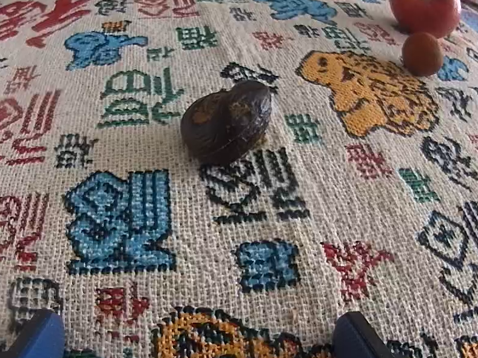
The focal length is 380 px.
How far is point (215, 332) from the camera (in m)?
0.117
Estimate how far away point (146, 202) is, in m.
0.150
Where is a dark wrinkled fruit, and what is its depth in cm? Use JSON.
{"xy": [222, 124], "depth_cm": 14.2}
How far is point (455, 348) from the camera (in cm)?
10.7
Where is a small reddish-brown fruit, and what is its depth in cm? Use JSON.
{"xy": [421, 50], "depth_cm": 20.5}
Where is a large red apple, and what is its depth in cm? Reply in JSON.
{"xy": [424, 1], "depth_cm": 23.1}
